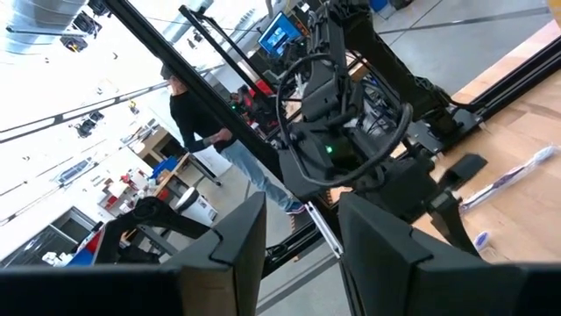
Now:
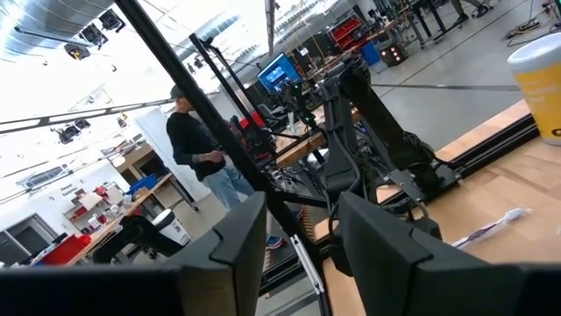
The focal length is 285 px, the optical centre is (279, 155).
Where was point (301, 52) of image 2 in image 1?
[303, 8]
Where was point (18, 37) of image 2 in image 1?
[13, 37]
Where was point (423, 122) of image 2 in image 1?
[440, 64]
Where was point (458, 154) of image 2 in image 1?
[479, 95]
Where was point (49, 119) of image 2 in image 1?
[63, 116]
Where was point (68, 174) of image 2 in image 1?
[94, 166]
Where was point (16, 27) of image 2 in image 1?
[7, 28]
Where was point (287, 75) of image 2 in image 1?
[289, 35]
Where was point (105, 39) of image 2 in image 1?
[99, 27]
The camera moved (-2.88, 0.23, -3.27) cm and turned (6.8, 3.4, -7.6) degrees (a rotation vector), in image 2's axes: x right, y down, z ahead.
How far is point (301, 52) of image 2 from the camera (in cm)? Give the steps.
In image 1: (303, 8)
Lens distortion: small
Corrected for the turn = (303, 8) rotated by (-6.8, -3.4, 7.6) degrees = (301, 52)
Shift in x = 301 - 301 = 0 px, too small to triangulate
Depth by eye ≈ 518.0 cm
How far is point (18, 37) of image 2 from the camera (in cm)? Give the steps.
In image 1: (13, 37)
Lens distortion: small
Corrected for the turn = (13, 37) rotated by (-6.8, -3.4, 7.6) degrees = (10, 35)
Shift in x = 10 - 18 = -8 px, too small to triangulate
Depth by eye ≈ 214.0 cm
